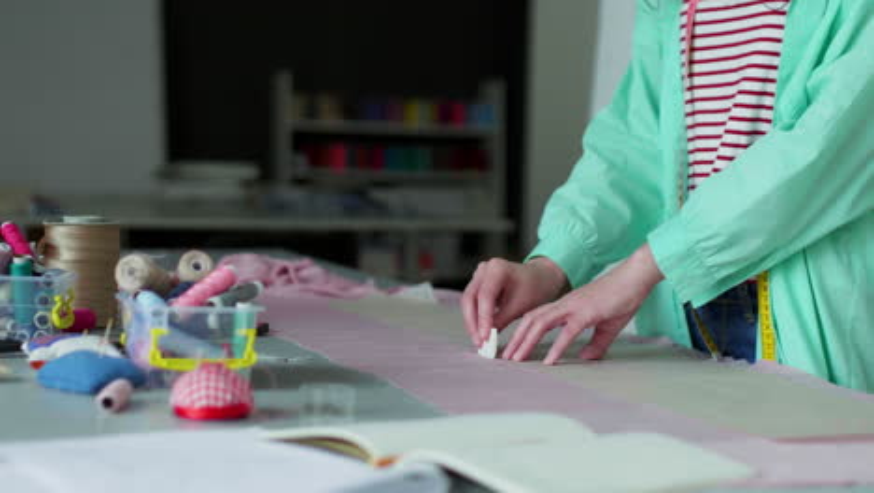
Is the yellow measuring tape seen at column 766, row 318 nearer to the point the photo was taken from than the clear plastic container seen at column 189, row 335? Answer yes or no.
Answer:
No.
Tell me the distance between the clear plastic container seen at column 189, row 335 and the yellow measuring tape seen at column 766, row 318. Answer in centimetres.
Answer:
I'd say 91.2 cm.
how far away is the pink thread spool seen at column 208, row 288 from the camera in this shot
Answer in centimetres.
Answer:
Estimated at 196.7 cm.
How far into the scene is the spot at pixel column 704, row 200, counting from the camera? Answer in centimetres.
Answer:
It's roughly 219.2 cm from the lens.
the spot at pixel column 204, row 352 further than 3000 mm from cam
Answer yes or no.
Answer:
No.
